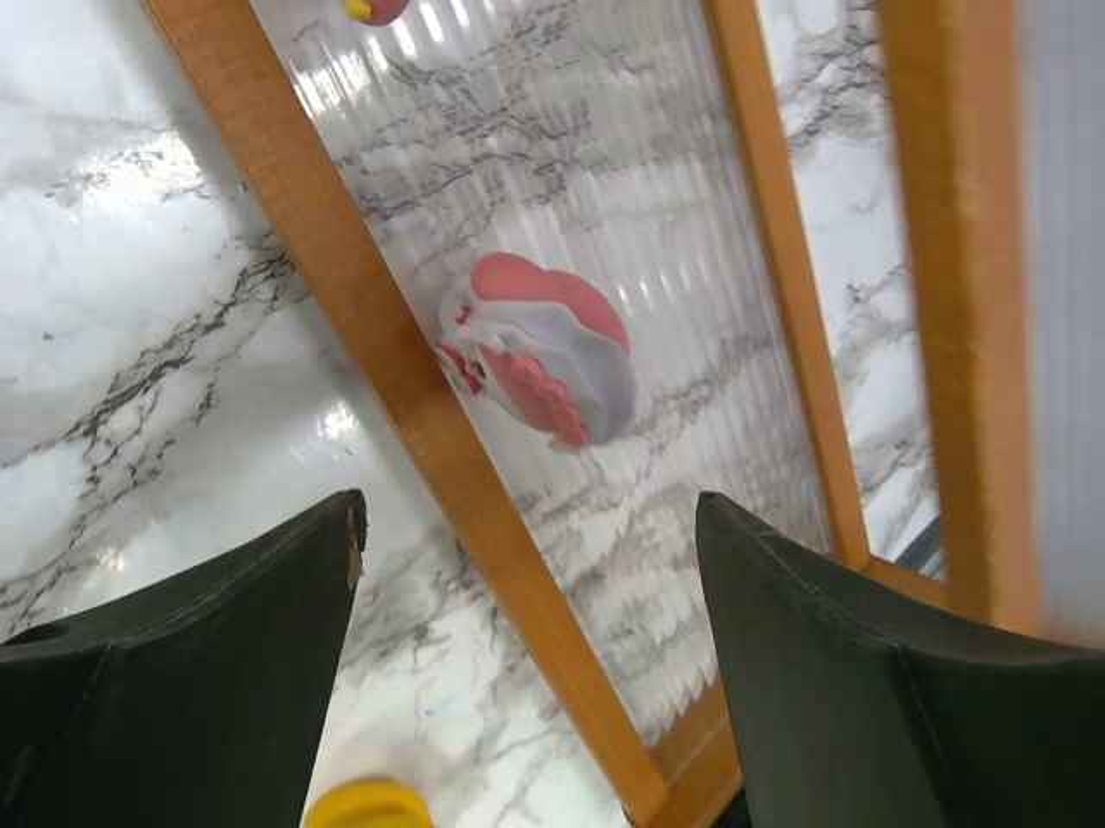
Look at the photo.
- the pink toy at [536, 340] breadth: 4 centimeters
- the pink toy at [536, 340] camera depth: 15 centimeters
